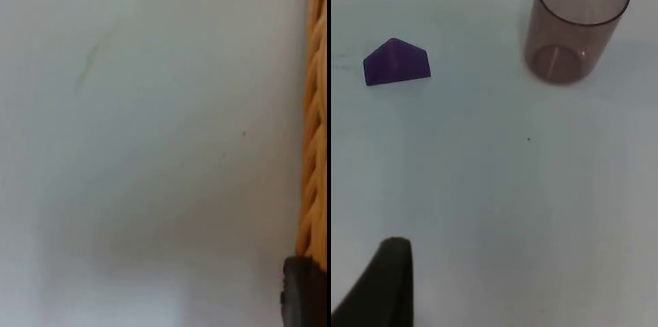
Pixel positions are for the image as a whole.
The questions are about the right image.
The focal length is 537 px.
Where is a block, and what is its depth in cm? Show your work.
Location: (395, 62)
Edge pixels: (363, 64), (427, 55)
Apparent span = √((427 − 363)² + (64 − 55)²) = 65 px
Physical span ≈ 5.9 cm
Depth = focal length × physical span / apparent span = 537 × 5.9 / 65 = 48.7 cm
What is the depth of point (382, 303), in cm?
8.6
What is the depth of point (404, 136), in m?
0.46
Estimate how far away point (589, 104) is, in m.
0.47
